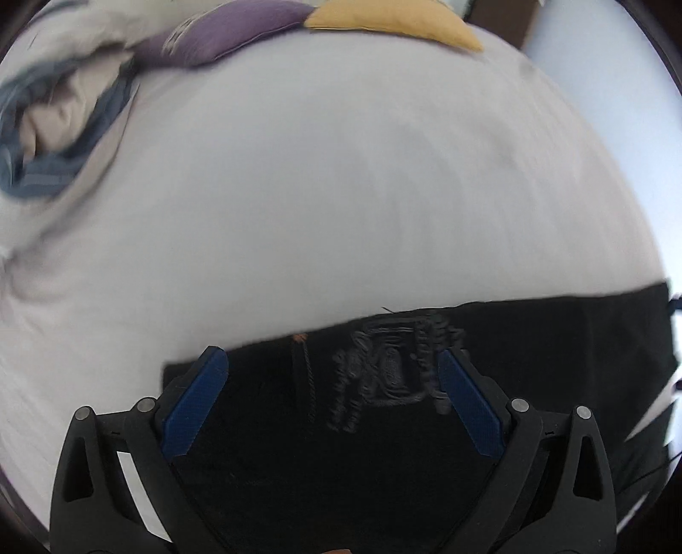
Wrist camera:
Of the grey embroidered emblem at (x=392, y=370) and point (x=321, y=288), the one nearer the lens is the grey embroidered emblem at (x=392, y=370).
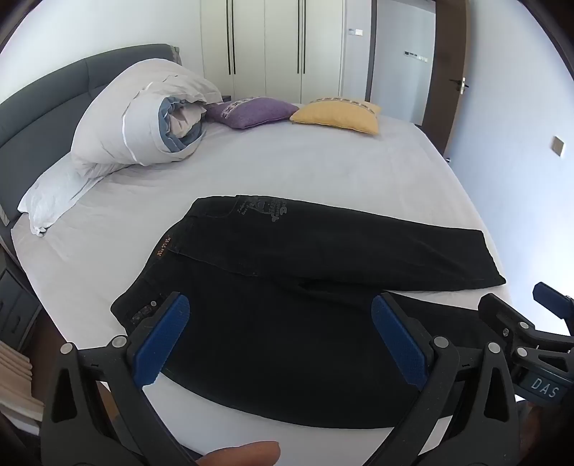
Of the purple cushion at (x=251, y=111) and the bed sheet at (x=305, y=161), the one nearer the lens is the bed sheet.
